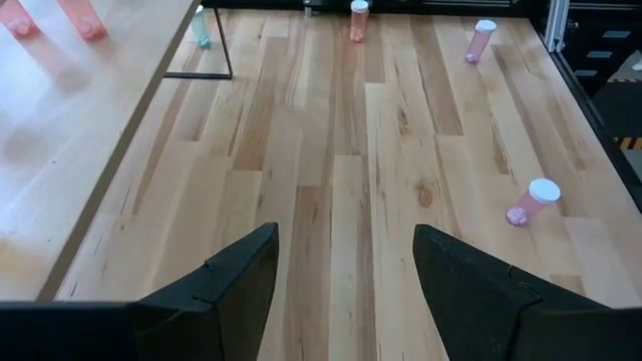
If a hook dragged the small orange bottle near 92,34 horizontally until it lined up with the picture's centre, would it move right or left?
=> right
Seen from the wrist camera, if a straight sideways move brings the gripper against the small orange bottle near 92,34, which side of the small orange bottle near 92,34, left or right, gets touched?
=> right
